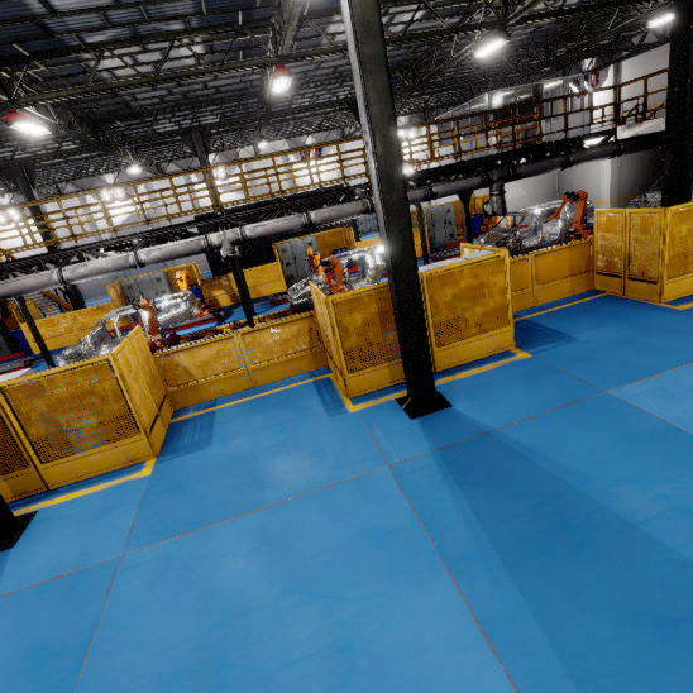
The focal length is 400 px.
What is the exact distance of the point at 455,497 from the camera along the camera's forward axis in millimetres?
5484

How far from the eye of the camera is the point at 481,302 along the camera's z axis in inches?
350

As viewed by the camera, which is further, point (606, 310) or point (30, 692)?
point (606, 310)

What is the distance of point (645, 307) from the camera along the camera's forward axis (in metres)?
9.84

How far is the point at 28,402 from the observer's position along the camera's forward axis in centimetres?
715

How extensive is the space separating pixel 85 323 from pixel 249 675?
63.0 ft

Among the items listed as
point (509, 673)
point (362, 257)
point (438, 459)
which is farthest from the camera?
point (362, 257)

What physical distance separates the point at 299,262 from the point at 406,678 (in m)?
19.7

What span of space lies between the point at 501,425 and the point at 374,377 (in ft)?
9.24

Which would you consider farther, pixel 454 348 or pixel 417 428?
pixel 454 348

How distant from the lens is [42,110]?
41.7 ft

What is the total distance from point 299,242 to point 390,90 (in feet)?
52.1

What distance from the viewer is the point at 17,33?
9.51 meters

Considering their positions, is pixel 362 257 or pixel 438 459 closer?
pixel 438 459

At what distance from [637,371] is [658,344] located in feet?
4.14

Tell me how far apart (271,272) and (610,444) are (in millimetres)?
17001

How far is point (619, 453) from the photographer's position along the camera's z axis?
222 inches

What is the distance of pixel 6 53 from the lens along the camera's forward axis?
10325 mm

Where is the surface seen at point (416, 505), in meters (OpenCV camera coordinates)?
(0.94, 2.13, 5.50)

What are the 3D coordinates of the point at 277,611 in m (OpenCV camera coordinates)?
(-0.76, 2.90, 4.49)

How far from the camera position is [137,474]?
7.56 metres

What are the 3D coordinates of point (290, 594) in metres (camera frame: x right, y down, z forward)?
(-0.64, 2.81, 4.64)

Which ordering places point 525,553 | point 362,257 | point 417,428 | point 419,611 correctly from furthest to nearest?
point 362,257 > point 417,428 > point 525,553 > point 419,611
